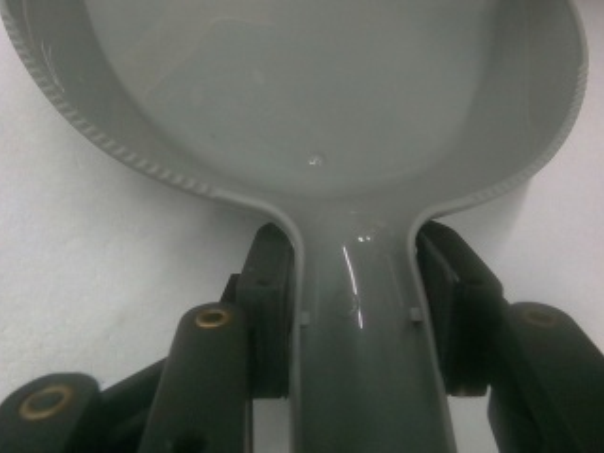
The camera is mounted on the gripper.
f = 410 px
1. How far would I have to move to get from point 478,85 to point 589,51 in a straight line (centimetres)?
8.8 cm
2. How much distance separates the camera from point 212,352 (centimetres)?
6.1 cm
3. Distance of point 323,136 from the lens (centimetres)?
12.8 cm
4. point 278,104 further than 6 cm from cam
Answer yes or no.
yes
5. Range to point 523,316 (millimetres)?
67 mm
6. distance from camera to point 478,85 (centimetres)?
14.4 cm
